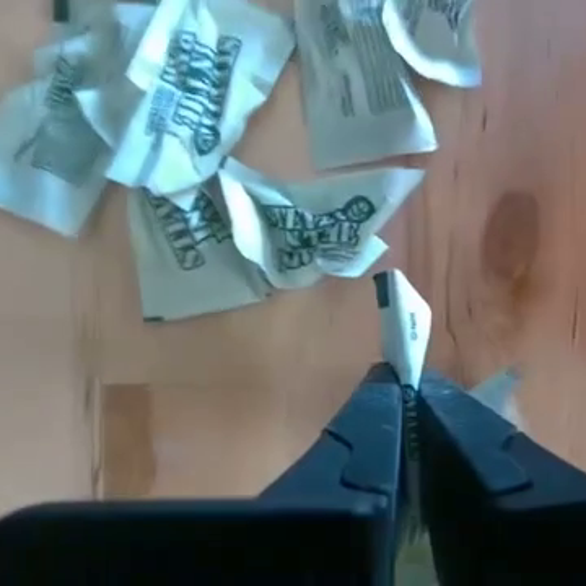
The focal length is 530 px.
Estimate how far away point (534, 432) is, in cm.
15.2
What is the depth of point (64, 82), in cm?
12.9
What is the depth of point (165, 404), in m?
0.139
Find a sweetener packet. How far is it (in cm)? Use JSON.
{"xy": [212, 56], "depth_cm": 13.1}
